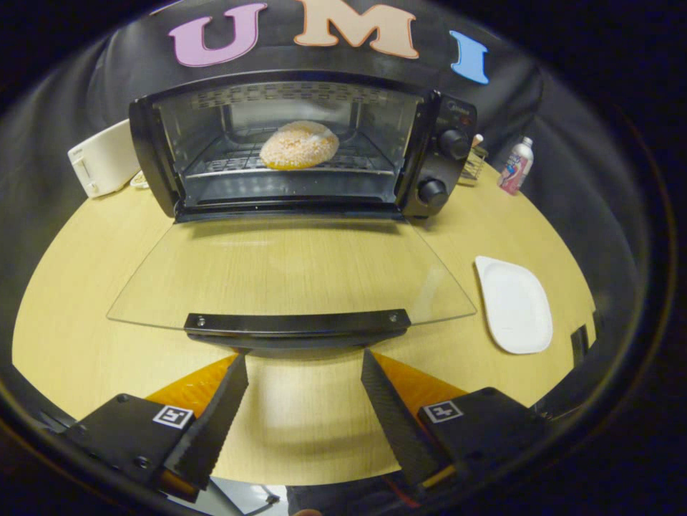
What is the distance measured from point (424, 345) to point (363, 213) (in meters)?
0.167

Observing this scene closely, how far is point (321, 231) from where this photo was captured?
261 millimetres

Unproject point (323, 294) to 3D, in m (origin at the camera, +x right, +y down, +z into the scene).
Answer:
(-0.018, 0.037, 0.209)

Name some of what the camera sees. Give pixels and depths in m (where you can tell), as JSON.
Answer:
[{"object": "tabletop", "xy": [79, 287]}, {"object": "door handle", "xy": [298, 324], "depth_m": 0.135}, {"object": "round bread bun", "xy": [299, 145], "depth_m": 0.190}, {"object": "white appliance", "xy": [104, 158]}, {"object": "white plate", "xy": [514, 304]}, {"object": "bottle", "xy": [516, 165]}]

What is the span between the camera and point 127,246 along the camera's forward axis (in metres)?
0.212

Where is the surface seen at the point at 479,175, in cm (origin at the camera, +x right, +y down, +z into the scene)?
(36.4, -24.4, 50.5)

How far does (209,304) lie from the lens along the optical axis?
0.602 ft

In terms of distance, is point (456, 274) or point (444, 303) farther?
point (456, 274)

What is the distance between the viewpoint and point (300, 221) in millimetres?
268

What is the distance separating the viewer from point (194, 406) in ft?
0.207

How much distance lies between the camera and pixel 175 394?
0.068m

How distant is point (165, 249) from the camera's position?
215 millimetres

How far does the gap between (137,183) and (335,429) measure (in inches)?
20.22

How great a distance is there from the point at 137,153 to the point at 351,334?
0.898 ft

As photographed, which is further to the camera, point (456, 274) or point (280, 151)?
point (456, 274)

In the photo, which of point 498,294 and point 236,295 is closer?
point 236,295

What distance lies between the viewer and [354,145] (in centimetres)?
37.1

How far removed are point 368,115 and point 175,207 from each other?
0.320 meters
